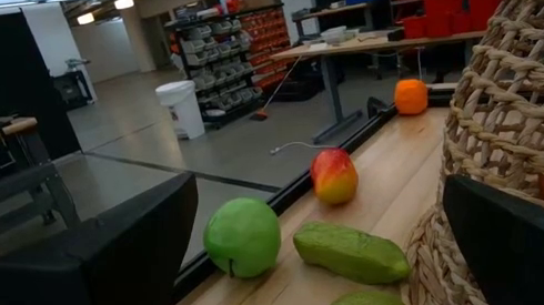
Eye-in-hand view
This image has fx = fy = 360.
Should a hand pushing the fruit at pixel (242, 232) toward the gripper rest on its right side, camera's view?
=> no
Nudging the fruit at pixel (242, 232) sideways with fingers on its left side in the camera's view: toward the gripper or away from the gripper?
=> toward the gripper
